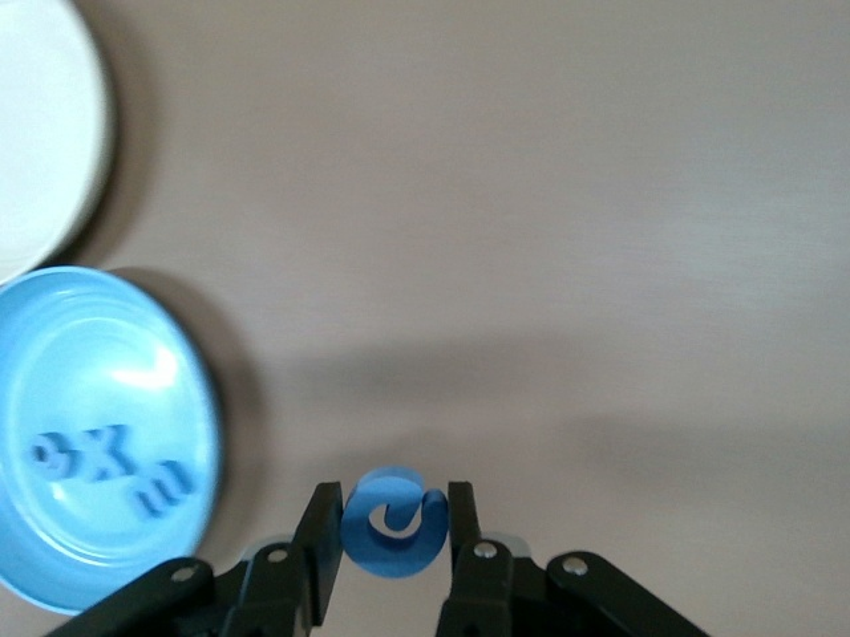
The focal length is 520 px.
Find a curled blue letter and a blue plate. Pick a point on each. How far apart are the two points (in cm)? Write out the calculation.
Curled blue letter: at (393, 487), depth ≈ 14.6 cm
Blue plate: at (110, 447), depth ≈ 30.6 cm
Gap across the image ≈ 18.3 cm
Depth gap = 30.6 - 14.6 = 16.0 cm
Distance = √(gap across the image² + depth gap²) = √(18.3² + 16.0²) = 24.3 cm
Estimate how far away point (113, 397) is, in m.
0.306
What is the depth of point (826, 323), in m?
0.220
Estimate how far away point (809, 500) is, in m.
0.223
